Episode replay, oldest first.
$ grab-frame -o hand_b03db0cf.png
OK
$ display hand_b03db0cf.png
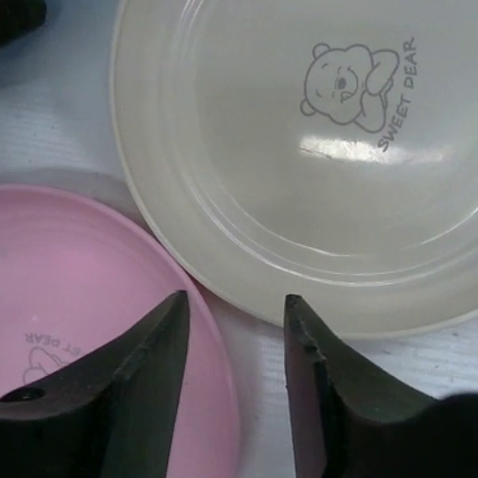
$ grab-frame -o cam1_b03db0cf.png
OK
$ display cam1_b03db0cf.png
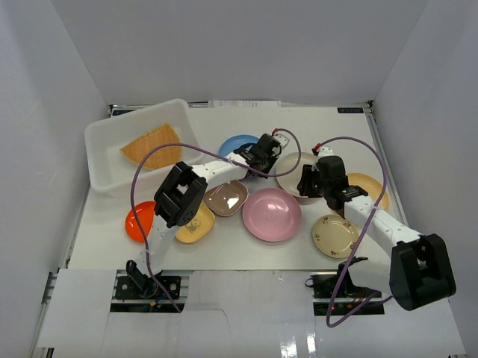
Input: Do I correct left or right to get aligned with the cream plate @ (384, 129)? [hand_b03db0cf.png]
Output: right
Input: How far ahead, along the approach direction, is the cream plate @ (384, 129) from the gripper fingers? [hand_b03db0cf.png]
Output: 8.8 cm
